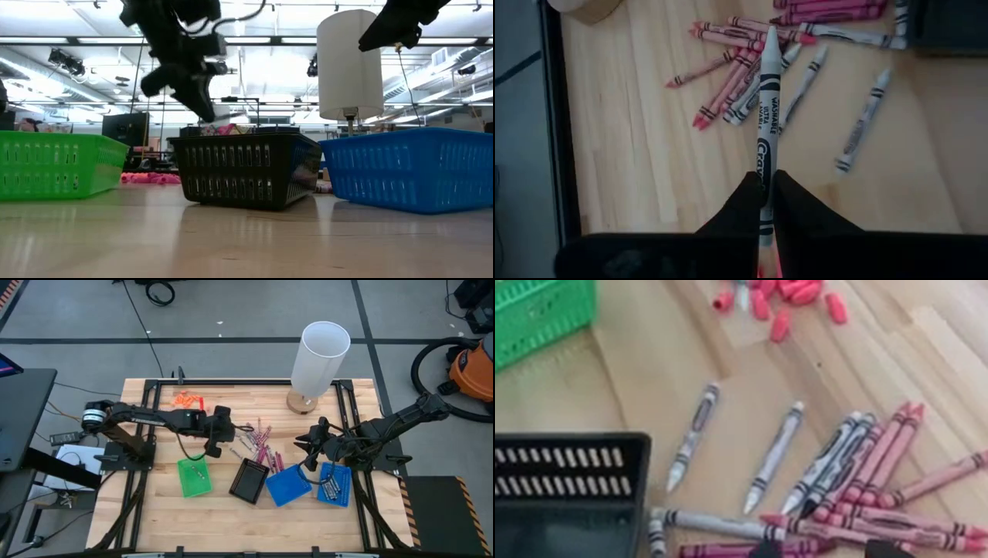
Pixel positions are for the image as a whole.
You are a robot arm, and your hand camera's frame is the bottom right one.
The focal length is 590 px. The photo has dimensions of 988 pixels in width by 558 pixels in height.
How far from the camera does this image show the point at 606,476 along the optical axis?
0.354 metres

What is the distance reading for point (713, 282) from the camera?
0.500 meters

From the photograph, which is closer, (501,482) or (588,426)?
(501,482)

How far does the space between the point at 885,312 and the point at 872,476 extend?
0.160m

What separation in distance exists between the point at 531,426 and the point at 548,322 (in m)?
0.082

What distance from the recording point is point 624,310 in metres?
0.484

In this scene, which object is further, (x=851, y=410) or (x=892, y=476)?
(x=851, y=410)

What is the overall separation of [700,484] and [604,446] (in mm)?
68

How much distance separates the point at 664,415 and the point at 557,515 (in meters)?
0.098

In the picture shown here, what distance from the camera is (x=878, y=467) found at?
37.1 cm

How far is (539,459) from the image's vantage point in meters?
0.346

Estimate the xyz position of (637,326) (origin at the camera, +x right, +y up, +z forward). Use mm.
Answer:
(-81, 71, 471)

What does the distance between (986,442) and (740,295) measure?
226 mm

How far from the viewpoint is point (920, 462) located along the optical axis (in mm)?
374

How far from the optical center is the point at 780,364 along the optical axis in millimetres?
437

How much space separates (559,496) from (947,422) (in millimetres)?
258

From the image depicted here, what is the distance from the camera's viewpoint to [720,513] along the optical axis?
0.359 meters

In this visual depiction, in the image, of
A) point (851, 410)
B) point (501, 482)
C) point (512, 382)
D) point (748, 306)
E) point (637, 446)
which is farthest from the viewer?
point (748, 306)

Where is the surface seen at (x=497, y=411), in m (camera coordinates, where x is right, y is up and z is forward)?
(-0.171, 0.004, 0.424)

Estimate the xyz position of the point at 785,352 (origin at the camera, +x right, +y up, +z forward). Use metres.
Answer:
(0.034, 0.050, 0.444)

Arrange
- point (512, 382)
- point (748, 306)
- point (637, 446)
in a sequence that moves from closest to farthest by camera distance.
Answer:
1. point (637, 446)
2. point (512, 382)
3. point (748, 306)

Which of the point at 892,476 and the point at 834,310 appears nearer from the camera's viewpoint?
the point at 892,476

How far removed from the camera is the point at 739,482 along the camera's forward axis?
0.373m
